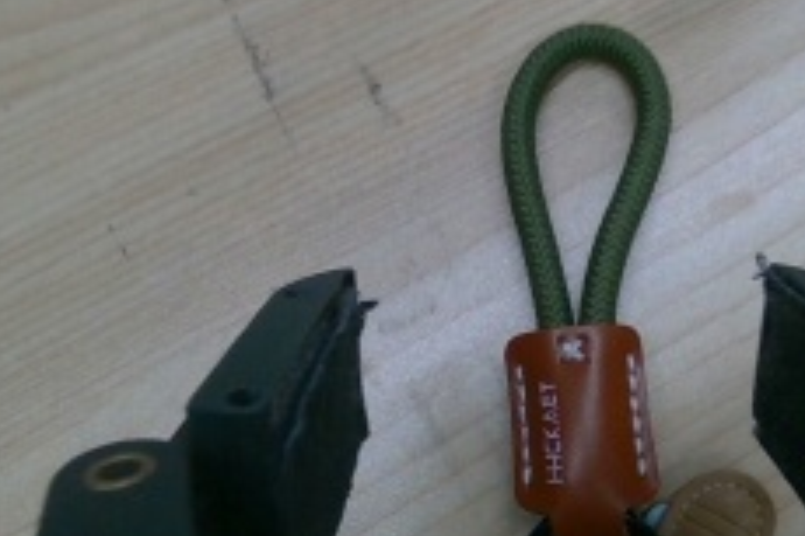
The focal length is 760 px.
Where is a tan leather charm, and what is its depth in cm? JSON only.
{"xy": [579, 387], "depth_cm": 13.3}
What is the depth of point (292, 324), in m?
0.09
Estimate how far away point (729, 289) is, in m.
0.15
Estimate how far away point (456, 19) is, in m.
0.17
